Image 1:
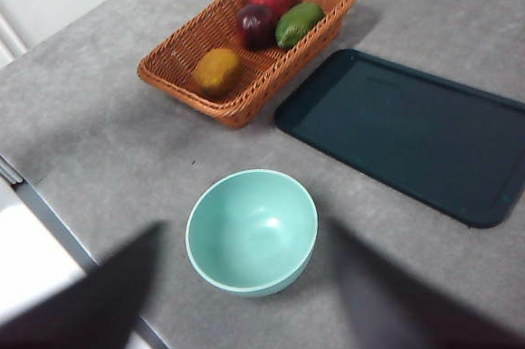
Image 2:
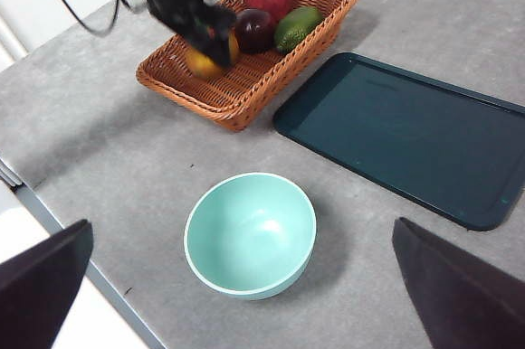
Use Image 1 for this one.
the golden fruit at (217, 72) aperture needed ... 6.5 cm
